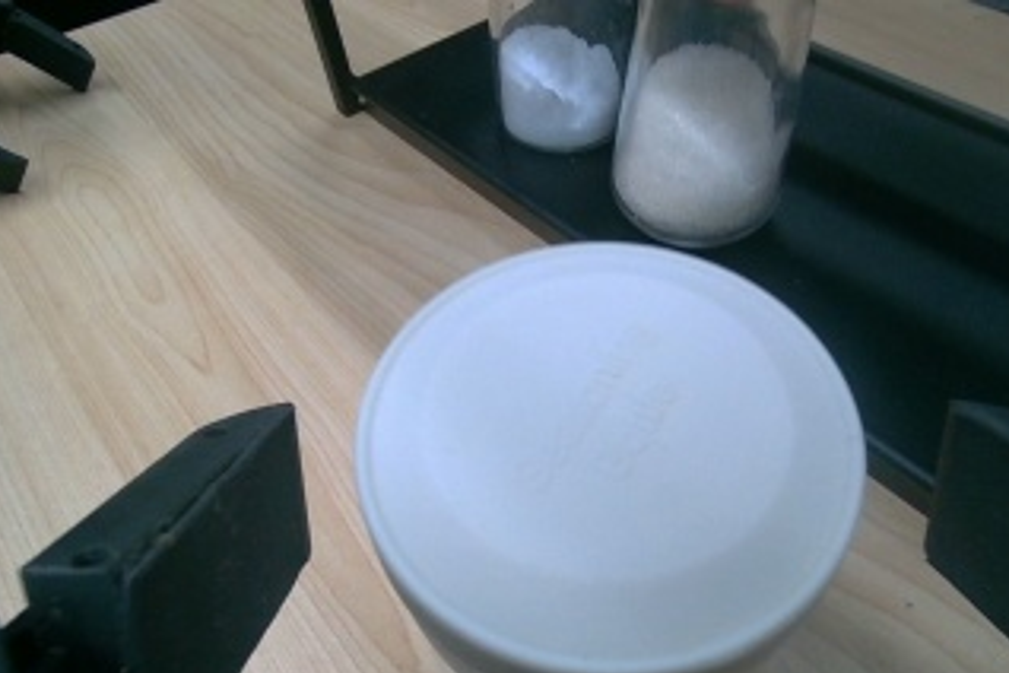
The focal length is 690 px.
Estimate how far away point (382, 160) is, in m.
0.319
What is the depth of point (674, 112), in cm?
22.3
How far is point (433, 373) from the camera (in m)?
0.077
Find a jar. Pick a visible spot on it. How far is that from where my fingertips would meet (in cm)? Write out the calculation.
Where the fingertips would meet: pixel (602, 421), depth ≈ 11.2 cm
Jar: pixel (718, 49), depth ≈ 20.8 cm
Forward = object depth - fingertip depth = 20.8 - 11.2 = 9.6 cm
Right of the fingertips ≈ 4.3 cm
Down from the fingertips ≈ -10.7 cm
Straight-line distance = √(forward² + right² + down²) = √(9.6² + 4.3² + (-10.7)²) = 15.0 cm
